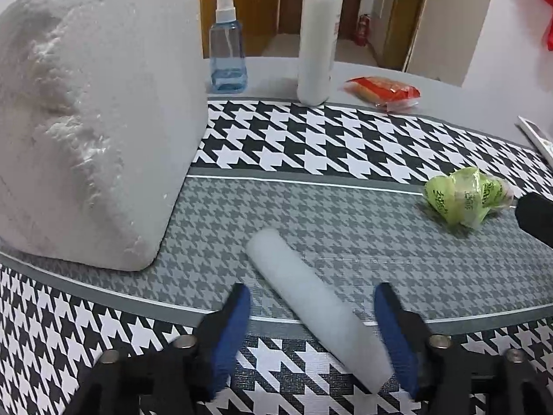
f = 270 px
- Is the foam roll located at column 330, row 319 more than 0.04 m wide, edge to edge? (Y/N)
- N
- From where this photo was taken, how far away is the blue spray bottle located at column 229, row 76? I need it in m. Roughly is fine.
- ~0.28 m
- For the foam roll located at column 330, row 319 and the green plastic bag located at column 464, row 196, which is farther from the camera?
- the green plastic bag
